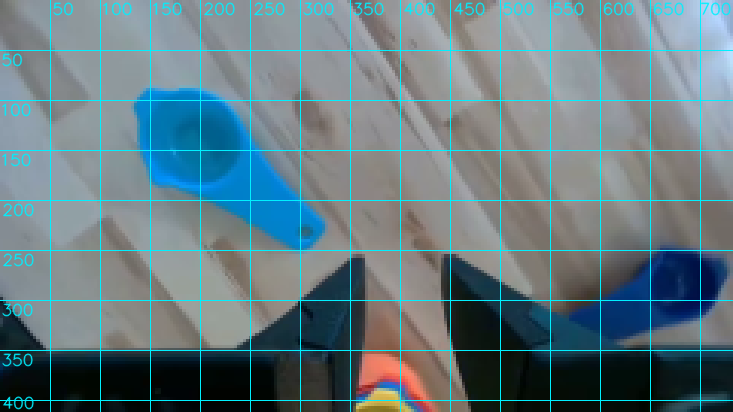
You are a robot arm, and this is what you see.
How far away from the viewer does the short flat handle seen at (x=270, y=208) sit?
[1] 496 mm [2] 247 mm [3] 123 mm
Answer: 2
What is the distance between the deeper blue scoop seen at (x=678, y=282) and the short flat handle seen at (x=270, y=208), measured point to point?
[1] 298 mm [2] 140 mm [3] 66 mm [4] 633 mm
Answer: 1
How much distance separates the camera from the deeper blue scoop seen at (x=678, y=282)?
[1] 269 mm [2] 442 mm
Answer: 1
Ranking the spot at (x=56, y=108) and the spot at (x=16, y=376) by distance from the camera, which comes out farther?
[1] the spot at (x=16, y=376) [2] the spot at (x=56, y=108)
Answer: 2
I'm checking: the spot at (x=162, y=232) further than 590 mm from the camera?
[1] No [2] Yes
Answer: 1
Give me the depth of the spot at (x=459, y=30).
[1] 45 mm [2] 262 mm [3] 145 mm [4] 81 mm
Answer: 2
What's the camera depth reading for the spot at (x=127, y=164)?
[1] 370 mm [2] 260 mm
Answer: 2
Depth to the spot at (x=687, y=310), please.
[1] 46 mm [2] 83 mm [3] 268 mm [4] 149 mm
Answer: 3
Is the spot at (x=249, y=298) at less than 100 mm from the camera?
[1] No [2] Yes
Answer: 1
